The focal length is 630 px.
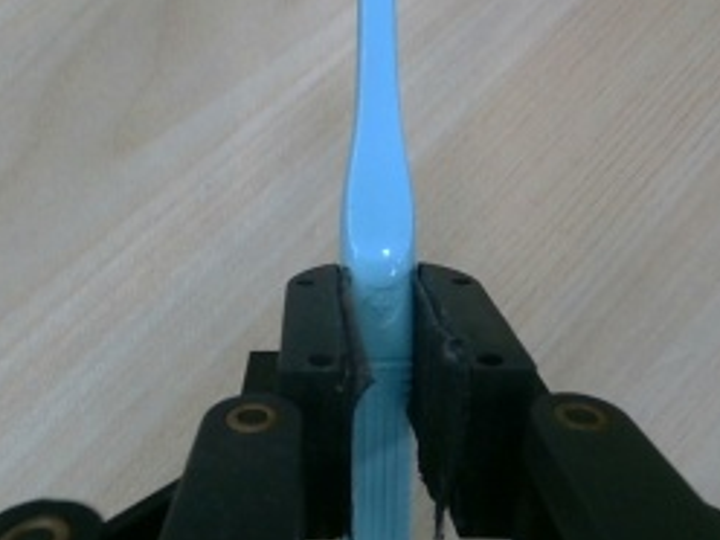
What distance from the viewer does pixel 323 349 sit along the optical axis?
7.8 centimetres

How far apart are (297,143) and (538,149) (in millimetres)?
58

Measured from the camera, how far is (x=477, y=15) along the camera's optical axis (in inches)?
6.26

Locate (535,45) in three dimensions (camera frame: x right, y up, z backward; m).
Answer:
(0.044, 0.056, -0.159)

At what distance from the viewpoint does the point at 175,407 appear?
13.5 centimetres

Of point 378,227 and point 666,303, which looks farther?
point 666,303

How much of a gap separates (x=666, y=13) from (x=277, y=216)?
0.113m

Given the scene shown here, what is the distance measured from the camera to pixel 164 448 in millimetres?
133

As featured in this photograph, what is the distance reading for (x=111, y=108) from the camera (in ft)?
0.477

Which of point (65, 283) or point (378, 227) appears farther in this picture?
point (65, 283)

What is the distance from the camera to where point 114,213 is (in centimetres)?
14.1

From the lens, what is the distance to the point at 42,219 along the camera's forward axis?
13.9 centimetres

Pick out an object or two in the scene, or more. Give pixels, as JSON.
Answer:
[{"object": "toothbrush", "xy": [378, 187]}]

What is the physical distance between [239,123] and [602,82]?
3.54 inches

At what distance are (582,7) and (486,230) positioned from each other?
0.065m

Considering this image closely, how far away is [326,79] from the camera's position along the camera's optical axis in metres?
0.152

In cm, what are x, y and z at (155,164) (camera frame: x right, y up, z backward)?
(-4.8, 2.5, -14.4)
